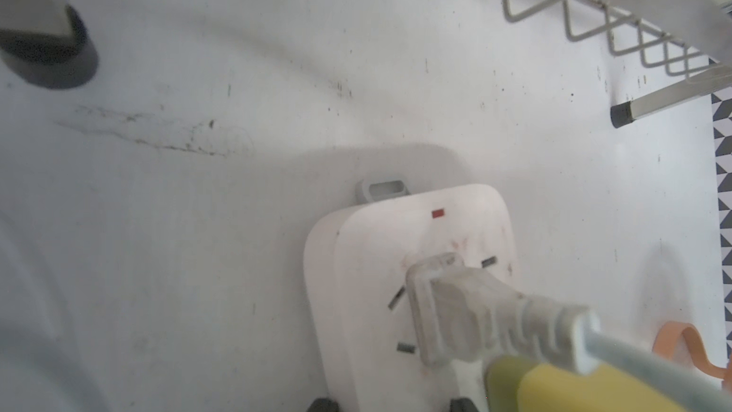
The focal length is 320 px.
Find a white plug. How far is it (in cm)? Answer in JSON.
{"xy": [476, 319], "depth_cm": 9.0}
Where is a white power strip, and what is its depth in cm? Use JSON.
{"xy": [365, 244], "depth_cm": 9.8}
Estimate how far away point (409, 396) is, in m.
0.097
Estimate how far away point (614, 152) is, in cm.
25.6
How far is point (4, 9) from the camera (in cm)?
6.1
